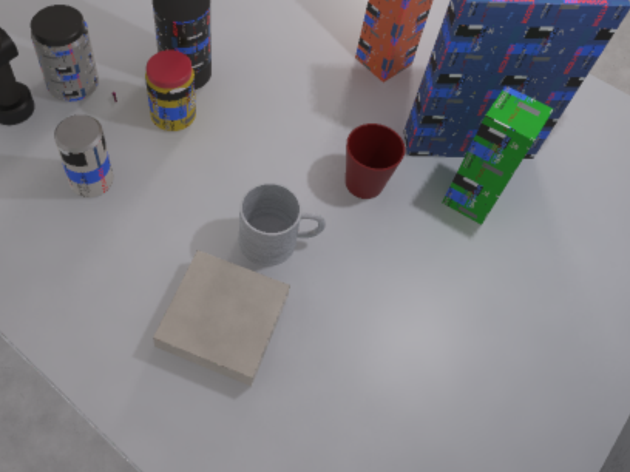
lens-to-jar seen at (x=64, y=53) distance: 98.3 centimeters
sensor-to-box seen at (x=397, y=11) distance: 104.6 centimeters
the jar seen at (x=64, y=53) ↔ the spot at pixel (x=467, y=195) distance: 63.0 centimeters
the spot at pixel (x=254, y=178) camera distance: 104.9 centimeters
the can seen at (x=84, y=155) ↔ the box seen at (x=397, y=11) distance: 51.7 centimeters
camera depth of the can seen at (x=84, y=155): 90.5 centimeters
